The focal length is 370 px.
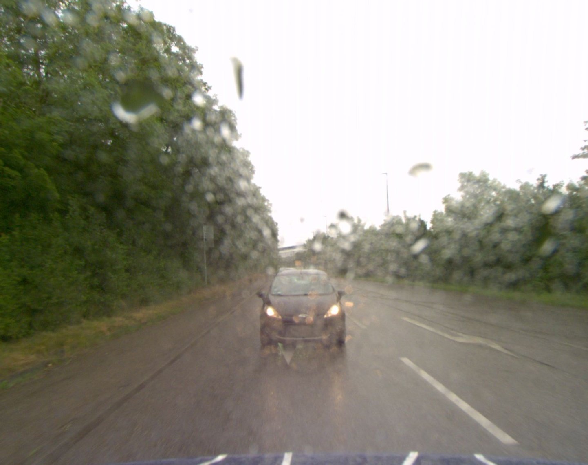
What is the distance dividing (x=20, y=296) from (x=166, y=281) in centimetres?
792

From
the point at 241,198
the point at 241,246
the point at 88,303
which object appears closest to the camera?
the point at 88,303

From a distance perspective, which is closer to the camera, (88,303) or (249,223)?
(88,303)

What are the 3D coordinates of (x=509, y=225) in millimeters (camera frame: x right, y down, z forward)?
(10517, -238, 18407)

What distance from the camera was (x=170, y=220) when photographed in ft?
59.4

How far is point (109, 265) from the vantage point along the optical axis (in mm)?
10394

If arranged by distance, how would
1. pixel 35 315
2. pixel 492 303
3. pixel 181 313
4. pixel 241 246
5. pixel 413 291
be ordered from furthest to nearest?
pixel 241 246 > pixel 413 291 > pixel 492 303 > pixel 181 313 > pixel 35 315

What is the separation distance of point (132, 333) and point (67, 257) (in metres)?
2.49

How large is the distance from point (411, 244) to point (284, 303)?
94.6ft

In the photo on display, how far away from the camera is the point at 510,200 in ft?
70.5

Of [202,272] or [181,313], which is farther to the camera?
[202,272]

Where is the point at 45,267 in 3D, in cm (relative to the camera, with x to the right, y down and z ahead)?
(-533, 78, 784)

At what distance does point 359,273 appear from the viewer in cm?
4538

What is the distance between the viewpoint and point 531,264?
20.2 m

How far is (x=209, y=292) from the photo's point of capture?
21390 millimetres

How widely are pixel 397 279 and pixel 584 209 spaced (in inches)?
653

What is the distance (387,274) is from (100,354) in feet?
97.9

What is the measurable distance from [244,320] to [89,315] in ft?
14.4

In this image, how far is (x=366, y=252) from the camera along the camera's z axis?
46022mm

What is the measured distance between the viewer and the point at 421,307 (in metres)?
13.9

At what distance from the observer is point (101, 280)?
10192 mm

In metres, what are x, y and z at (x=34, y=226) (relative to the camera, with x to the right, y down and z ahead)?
(-6.52, -0.11, 9.24)

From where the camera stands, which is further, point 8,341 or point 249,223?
point 249,223
